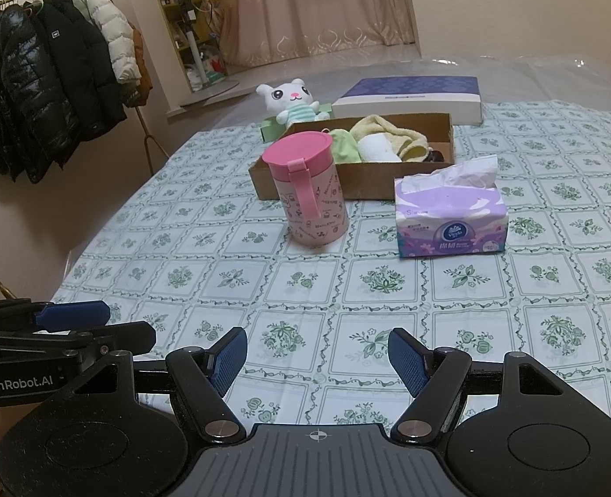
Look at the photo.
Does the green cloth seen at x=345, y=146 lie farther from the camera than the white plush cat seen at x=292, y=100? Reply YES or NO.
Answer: NO
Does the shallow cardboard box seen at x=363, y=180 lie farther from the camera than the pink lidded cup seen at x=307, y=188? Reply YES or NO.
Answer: YES
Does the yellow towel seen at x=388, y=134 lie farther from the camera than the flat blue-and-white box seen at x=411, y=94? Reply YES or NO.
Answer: NO
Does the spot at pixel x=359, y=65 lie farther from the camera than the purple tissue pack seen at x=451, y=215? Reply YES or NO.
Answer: YES
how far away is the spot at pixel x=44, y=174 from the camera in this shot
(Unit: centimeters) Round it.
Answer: about 87 cm
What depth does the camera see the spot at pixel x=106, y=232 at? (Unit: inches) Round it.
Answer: about 26 in
